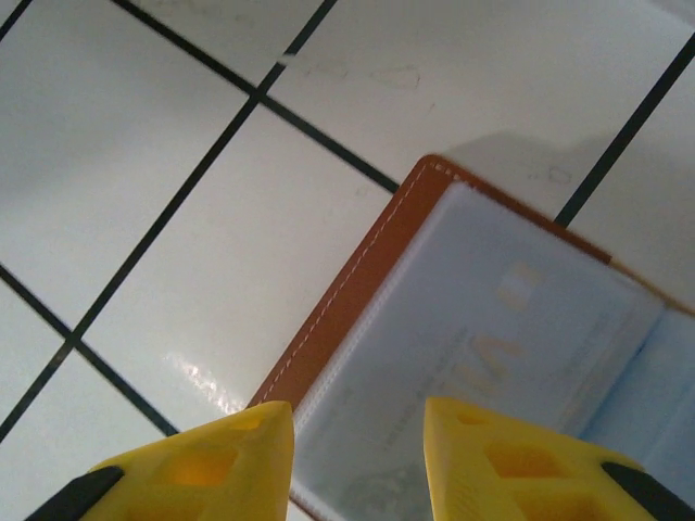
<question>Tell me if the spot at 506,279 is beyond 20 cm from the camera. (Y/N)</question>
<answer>N</answer>
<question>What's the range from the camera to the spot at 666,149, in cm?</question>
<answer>11.9</answer>
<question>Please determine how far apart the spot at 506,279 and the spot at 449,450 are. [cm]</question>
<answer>5.8</answer>
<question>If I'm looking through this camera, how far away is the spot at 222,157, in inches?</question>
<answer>5.5</answer>
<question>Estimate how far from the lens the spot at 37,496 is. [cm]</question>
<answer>13.5</answer>
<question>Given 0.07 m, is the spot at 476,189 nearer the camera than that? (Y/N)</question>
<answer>N</answer>
